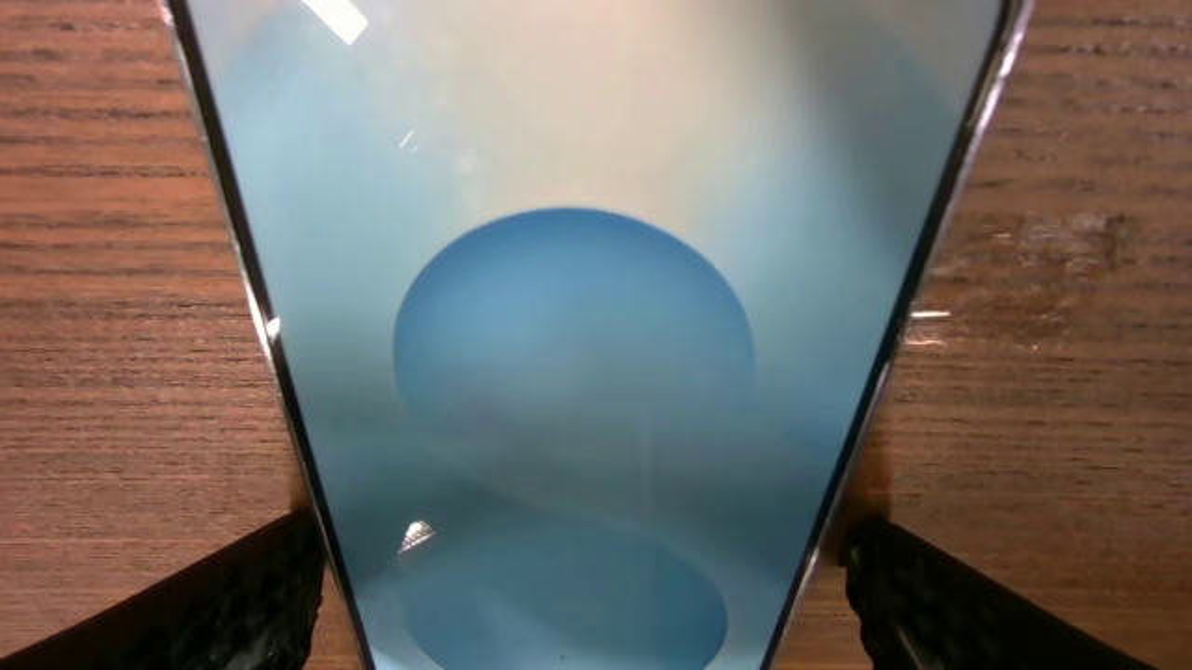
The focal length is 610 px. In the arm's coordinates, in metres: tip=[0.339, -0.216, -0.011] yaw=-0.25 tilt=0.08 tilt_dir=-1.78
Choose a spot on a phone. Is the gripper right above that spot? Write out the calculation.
Phone: at (589, 203)
Spot straight below the gripper: (591, 550)
Error right in the image ≈ 0.000 m
Error up in the image ≈ 0.058 m
Image right, in the arm's axes = (cos(yaw), sin(yaw)) = (cos(-0.25), sin(-0.25)) = (0.969, -0.247)
Image up, in the arm's axes = (-sin(yaw), cos(yaw)) = (0.247, 0.969)
Move = error right * image right + error up * image up = 0.000 * (0.969, -0.247) + 0.058 * (0.247, 0.969) = (0.014, 0.056) m
New position = tip + move = (0.339, -0.216) + (0.014, 0.056) = (0.353, -0.160) m
Distance to move = sqrt(0.014^2 + 0.056^2) = 0.058 m
Lined up (within 0.02 m)? 0.058 >= 0.02, so no
